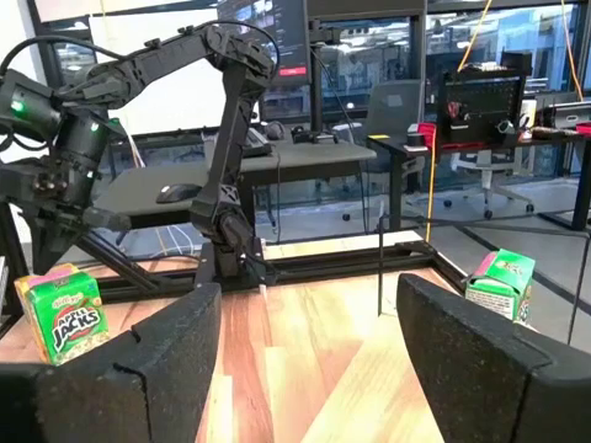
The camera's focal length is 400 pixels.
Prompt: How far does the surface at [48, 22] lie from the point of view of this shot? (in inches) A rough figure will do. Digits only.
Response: 129

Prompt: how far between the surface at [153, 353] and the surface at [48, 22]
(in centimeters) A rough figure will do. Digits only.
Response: 420

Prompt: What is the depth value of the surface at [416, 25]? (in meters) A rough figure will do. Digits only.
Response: 3.49

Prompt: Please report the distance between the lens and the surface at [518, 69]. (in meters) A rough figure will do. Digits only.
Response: 2.29

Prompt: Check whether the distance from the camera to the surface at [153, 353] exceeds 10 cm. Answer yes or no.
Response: No

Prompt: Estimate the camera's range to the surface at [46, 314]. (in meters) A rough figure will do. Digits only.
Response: 0.48

